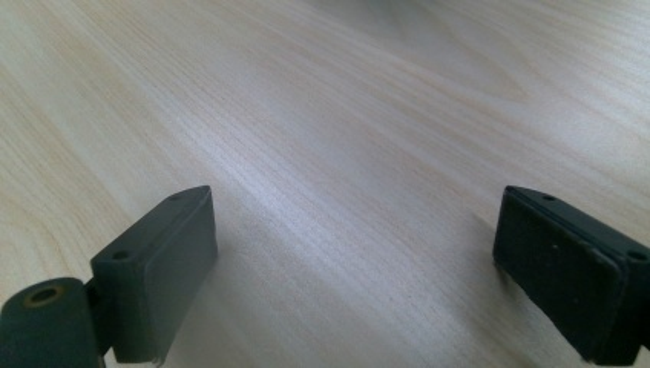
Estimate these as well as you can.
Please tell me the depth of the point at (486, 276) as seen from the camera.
Approximately 10.3 centimeters.

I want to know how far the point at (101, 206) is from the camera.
Approximately 11.4 centimeters.

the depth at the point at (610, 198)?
Approximately 11.4 centimeters.

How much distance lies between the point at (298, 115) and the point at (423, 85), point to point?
Approximately 5.3 centimeters.

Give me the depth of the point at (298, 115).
Approximately 12.8 centimeters.

